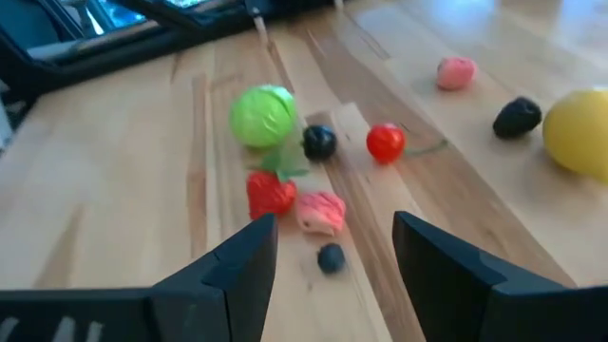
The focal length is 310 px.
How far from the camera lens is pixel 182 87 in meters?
0.339

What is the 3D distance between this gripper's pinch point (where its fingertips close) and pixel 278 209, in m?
0.081

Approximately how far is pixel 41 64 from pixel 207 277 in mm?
492

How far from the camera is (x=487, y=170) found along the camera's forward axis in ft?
0.620

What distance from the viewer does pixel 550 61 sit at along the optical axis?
0.807ft

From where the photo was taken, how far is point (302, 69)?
314 millimetres

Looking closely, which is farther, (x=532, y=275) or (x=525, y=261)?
(x=525, y=261)

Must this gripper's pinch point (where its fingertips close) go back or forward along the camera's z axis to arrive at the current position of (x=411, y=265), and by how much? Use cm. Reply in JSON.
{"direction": "back", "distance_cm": 1.9}

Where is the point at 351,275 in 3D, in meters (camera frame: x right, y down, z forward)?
(0.022, 0.055, 0.162)

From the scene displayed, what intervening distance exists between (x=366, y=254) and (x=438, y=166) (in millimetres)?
76

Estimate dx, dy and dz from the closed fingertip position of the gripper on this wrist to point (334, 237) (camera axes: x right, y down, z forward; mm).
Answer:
(4, 20, 71)

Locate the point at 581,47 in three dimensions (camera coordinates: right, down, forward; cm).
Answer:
(22.2, -10.0, 25.0)

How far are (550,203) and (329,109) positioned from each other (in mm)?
164

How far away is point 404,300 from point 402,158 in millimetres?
95

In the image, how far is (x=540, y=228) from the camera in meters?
0.159

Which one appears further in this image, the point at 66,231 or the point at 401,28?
the point at 401,28

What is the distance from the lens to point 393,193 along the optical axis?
0.191 m

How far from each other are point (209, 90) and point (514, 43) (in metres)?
0.294

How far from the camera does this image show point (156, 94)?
342mm

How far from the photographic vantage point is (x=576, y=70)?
0.233m

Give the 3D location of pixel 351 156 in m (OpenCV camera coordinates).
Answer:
(0.029, -0.010, 0.220)

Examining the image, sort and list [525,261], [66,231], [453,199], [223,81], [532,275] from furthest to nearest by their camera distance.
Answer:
[223,81], [66,231], [453,199], [525,261], [532,275]

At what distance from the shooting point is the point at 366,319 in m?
0.147

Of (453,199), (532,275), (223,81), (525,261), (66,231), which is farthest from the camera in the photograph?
(223,81)

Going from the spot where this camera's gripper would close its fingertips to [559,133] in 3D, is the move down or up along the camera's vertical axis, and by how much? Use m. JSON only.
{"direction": "up", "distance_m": 0.039}

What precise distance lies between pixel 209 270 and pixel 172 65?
1.268 feet

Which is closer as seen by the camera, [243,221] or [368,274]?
[368,274]
